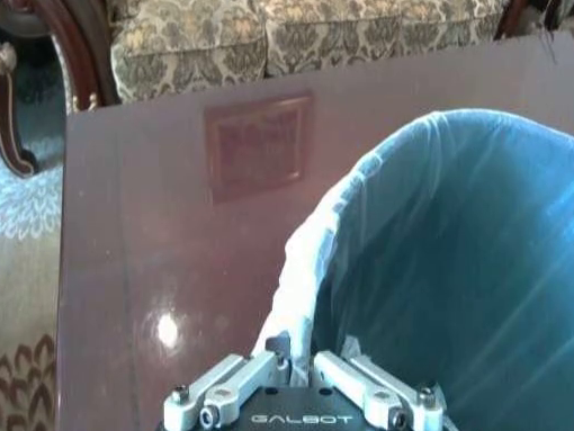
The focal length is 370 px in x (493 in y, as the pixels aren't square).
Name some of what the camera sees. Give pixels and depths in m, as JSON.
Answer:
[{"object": "trash bin", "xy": [492, 289], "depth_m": 0.260}]

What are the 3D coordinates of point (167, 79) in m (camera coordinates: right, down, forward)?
(-0.408, -0.346, 1.223)

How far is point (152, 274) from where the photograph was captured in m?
0.590

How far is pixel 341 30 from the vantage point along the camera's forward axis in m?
1.368

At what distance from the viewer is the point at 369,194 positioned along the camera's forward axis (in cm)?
20.3

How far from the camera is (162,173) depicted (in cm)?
72.6

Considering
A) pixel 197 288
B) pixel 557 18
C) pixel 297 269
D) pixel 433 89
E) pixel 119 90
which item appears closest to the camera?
pixel 297 269

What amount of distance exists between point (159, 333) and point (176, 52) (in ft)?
2.852

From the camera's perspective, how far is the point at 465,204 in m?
0.238

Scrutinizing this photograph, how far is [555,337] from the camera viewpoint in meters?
0.247

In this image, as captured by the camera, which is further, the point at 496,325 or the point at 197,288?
the point at 197,288

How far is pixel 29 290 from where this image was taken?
1.115 metres

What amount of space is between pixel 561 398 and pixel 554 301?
5.7 cm

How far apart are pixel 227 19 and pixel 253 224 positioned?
0.806 metres

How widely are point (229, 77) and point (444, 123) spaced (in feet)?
3.779

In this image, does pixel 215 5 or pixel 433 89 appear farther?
pixel 215 5

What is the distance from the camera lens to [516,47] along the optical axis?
119.5 cm

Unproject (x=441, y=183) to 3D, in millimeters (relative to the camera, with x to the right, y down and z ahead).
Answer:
(96, -15, 232)
